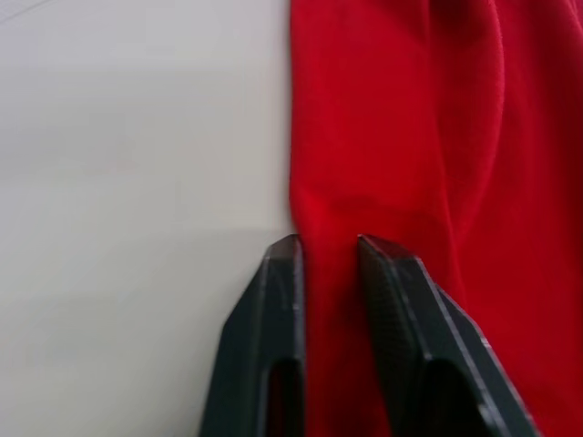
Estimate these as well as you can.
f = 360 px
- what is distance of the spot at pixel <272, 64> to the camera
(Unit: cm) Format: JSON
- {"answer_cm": 12.9}
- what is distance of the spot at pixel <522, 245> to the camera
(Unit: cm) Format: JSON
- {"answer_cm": 10.5}
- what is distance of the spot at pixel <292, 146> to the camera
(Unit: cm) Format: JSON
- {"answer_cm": 11.3}
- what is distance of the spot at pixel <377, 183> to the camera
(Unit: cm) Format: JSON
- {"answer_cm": 10.7}
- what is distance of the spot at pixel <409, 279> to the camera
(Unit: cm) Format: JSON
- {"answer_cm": 6.8}
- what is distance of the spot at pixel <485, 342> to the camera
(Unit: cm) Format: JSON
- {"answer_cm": 6.1}
